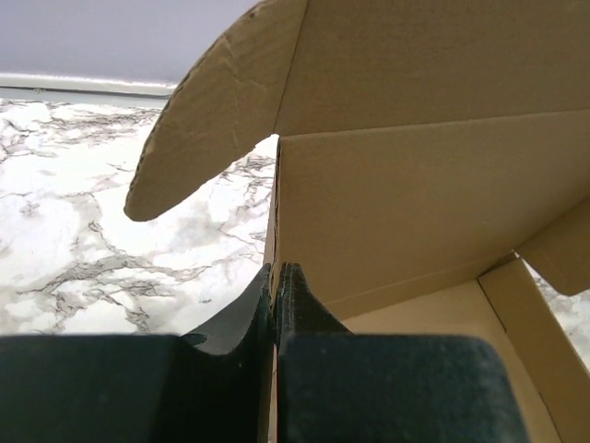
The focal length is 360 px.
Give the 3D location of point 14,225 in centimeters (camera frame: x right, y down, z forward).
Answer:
(-25.9, -0.1, 32.6)

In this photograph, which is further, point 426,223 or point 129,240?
point 129,240

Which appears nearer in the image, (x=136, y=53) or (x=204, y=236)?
(x=204, y=236)

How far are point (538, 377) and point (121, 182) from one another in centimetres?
45.2

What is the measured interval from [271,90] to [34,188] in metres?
0.349

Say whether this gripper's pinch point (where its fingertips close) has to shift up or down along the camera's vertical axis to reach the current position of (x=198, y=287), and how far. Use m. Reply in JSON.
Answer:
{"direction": "down", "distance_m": 0.038}

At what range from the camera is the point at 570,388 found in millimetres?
315

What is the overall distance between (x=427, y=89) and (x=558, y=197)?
0.192m

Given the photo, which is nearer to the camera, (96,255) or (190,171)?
(190,171)

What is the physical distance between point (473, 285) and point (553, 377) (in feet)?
0.345

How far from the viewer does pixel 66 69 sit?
411 millimetres

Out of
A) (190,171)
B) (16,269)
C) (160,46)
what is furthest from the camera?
(160,46)

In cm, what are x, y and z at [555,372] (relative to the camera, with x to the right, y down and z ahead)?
(23.4, 13.3, 32.5)

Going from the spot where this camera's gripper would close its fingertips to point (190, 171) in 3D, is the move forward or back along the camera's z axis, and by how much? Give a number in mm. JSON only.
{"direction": "back", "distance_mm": 35}

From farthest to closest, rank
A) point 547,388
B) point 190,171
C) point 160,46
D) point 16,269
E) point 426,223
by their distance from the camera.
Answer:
1. point 160,46
2. point 547,388
3. point 16,269
4. point 426,223
5. point 190,171

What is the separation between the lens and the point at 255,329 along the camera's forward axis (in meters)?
0.082

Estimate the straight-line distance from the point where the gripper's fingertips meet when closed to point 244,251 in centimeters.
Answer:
21.3

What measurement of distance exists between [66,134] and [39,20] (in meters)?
0.112

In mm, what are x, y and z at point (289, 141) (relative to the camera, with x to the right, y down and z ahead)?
(-3, -28, 121)

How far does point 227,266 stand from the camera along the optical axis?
0.347 metres

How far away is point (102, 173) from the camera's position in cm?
36.7

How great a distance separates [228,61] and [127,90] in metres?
0.402

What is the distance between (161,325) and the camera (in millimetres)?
311

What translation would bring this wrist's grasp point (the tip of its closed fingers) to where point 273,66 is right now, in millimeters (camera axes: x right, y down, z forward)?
(1, -60, -55)

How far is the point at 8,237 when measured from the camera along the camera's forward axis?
1.051 ft

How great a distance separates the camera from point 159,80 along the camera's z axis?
0.436 meters

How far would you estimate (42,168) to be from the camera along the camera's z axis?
0.357m
